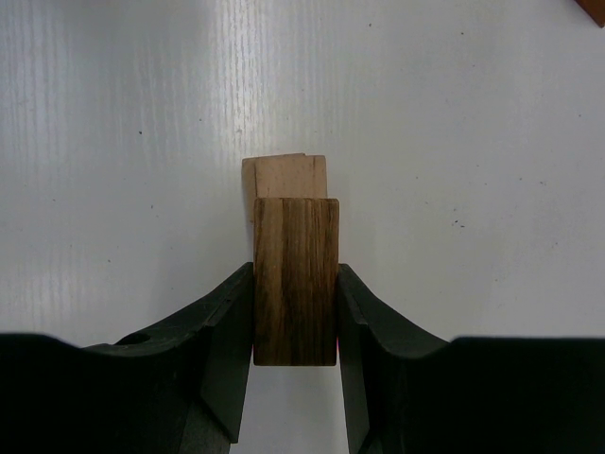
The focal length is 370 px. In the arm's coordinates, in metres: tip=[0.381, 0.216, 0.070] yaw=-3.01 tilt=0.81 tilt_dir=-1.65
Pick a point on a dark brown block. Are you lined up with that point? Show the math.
Dark brown block: at (295, 229)
Going straight down, the gripper lands at: (296, 272)
Offset right in the picture ~ -0.004 m
Offset up in the picture ~ 0.019 m
Picture right, in the arm's axes = (cos(yaw), sin(yaw)) = (cos(-3.01), sin(-3.01)) = (-0.991, -0.131)
Picture up, in the arm's axes = (-sin(yaw), cos(yaw)) = (0.131, -0.991)
Move = offset right * picture right + offset up * picture up = -0.004 * (-0.991, -0.131) + 0.019 * (0.131, -0.991) = (0.006, -0.018) m
Target = tip + move = (0.381, 0.216) + (0.006, -0.018) = (0.387, 0.198) m
Distance to move = sqrt(0.006**2 + (-0.018)**2) = 0.019 m
Lined up (within 0.02 m)? 0.019 < 0.02, so yes
